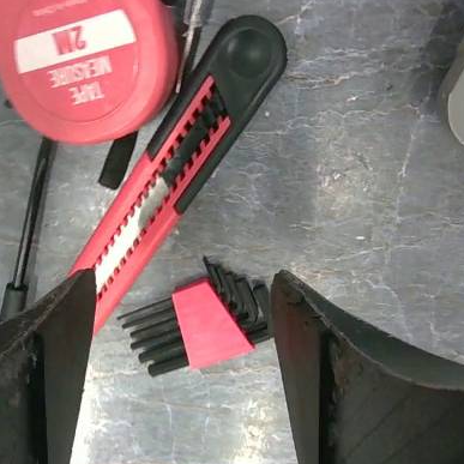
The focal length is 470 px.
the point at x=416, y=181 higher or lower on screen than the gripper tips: higher
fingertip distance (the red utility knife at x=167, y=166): 4.1 cm
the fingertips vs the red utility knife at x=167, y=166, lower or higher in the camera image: lower
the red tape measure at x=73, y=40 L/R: left
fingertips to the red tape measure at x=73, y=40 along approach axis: 5.7 cm
